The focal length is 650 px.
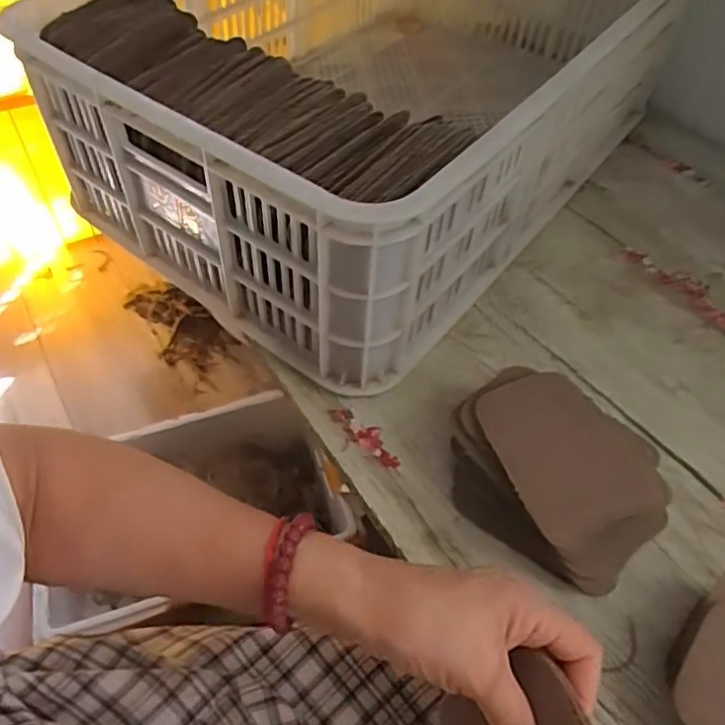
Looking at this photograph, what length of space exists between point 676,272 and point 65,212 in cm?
138.5

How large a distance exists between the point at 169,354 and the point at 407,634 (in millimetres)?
1079

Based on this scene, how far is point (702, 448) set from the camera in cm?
51.9

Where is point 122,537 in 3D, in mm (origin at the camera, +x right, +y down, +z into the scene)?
(-124, 89, 339)

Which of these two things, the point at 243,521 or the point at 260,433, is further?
the point at 260,433

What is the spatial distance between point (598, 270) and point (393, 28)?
0.564 metres

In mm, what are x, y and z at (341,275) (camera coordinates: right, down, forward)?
(-14, -58, 426)

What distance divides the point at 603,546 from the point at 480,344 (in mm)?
207

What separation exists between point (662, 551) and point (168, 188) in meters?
0.452

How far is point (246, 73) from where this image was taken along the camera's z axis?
49.5 cm

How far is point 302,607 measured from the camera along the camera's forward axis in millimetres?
326

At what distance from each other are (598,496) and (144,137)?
40.5cm

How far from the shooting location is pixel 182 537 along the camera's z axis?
1.103ft

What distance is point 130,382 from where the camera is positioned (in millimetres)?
1301

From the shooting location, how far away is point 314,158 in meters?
0.443

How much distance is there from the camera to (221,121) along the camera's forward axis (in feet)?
1.550

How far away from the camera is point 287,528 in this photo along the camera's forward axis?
0.338m

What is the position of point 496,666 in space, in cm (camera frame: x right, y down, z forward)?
(6.0, 13.7, 31.3)

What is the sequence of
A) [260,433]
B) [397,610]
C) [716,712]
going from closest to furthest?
1. [397,610]
2. [716,712]
3. [260,433]

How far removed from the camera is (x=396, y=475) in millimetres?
495

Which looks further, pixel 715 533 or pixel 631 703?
pixel 715 533

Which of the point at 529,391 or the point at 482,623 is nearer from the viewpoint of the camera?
the point at 482,623

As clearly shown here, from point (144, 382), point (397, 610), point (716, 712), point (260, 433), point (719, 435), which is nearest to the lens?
point (397, 610)
